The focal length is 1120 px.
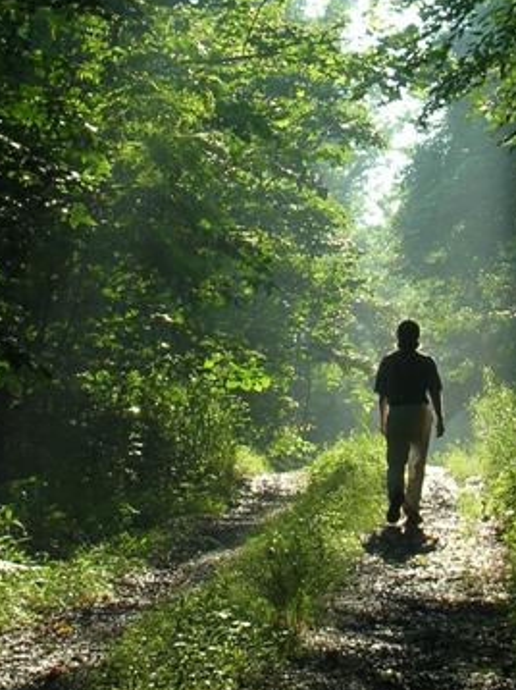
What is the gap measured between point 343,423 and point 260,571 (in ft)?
196

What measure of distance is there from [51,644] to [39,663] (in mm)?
576

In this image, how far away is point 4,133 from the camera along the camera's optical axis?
951 cm

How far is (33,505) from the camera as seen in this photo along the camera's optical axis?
13625 mm

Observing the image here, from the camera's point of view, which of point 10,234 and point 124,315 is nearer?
point 10,234

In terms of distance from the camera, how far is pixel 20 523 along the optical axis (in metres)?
12.6

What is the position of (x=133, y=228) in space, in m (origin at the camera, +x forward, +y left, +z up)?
(14.33, 1.59, 1.50)

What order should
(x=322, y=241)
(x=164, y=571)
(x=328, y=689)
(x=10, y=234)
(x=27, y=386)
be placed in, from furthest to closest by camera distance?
(x=322, y=241), (x=27, y=386), (x=164, y=571), (x=10, y=234), (x=328, y=689)

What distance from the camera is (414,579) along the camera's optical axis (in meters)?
10.2

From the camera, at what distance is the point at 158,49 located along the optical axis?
1481 centimetres

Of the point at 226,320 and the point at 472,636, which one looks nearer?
the point at 472,636

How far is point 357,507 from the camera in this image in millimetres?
13531

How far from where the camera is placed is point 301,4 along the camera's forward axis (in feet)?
239

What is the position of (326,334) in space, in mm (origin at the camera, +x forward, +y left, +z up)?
(31051, -1897, 313)

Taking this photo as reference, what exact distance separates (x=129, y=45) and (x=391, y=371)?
567 cm

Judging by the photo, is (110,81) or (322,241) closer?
(110,81)

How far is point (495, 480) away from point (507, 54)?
7.56 meters

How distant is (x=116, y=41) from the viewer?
14.6 meters

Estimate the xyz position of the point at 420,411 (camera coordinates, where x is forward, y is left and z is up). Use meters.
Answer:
(13.02, -1.88, -0.76)

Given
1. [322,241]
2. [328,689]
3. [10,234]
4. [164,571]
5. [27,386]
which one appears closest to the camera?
[328,689]

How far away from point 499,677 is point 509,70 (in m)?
5.03

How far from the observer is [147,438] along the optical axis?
60.0 feet

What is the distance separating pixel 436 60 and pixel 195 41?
7.34m
